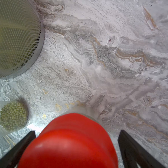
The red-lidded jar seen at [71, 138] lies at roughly 54 mm from the camera.
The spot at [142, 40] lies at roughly 197 mm from the camera.
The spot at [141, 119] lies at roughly 179 mm from the camera.
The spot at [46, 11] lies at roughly 219 mm from the camera.
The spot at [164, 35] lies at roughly 195 mm from the camera.
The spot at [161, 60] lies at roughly 190 mm from the camera.
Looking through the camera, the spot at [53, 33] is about 211 mm away.
